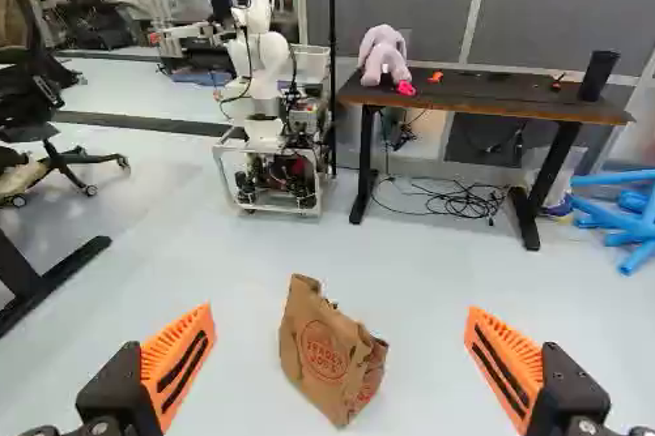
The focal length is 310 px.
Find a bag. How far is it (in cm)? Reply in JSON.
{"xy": [331, 351], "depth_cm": 85.3}
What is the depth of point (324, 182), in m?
1.73
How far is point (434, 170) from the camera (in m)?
1.89
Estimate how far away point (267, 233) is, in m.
1.55
